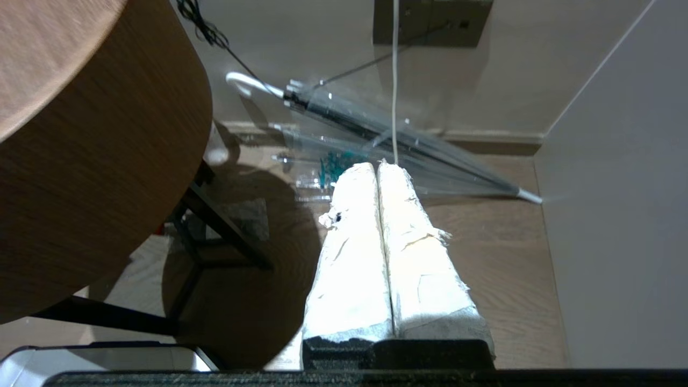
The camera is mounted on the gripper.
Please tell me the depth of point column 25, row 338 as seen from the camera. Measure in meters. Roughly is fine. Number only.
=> 0.70
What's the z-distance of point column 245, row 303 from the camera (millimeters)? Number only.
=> 710
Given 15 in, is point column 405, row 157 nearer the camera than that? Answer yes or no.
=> no
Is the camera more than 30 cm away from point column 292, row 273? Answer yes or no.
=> yes
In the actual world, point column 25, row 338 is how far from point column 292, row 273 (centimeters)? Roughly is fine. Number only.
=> 55
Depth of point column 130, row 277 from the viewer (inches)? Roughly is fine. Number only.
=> 29
